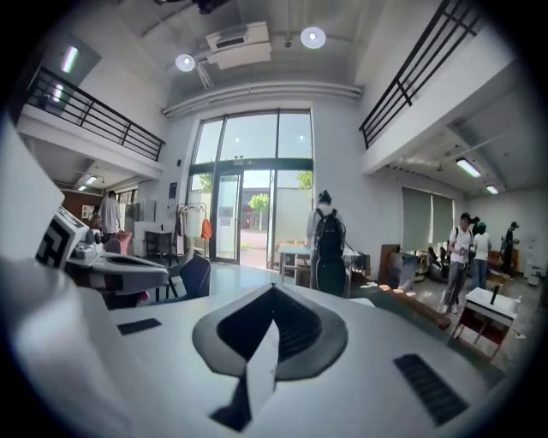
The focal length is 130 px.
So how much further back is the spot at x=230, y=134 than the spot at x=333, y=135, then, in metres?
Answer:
0.5 m.
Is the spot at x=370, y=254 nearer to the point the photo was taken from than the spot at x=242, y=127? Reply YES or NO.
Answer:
YES.
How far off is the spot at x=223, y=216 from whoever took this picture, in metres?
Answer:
3.3 m.
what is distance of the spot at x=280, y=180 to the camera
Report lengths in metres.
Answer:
3.3 m.
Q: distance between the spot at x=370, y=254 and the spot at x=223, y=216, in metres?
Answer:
3.8 m.
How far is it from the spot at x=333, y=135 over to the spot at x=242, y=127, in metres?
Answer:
2.6 m.
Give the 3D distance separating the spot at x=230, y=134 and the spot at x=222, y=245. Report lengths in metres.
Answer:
3.2 m.
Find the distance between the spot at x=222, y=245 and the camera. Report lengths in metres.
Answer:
3.3 m.
